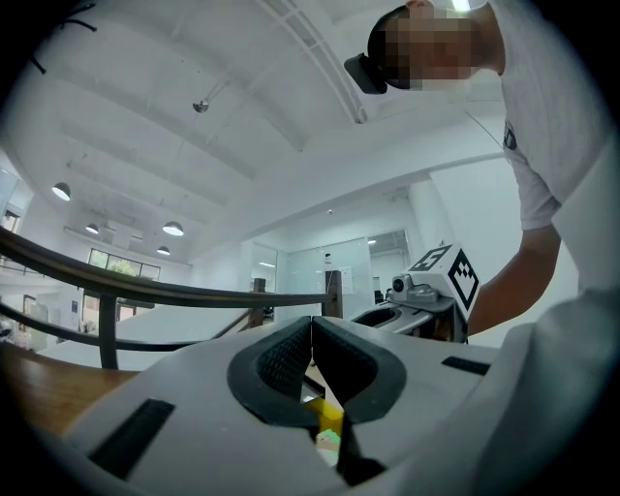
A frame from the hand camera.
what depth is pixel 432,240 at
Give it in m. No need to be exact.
2.2
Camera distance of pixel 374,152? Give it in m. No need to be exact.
1.9
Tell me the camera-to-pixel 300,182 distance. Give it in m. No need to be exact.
2.6
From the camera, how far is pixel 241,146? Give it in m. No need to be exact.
2.9
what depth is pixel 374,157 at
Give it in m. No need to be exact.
1.9
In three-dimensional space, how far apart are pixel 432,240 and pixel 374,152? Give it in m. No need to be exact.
1.8
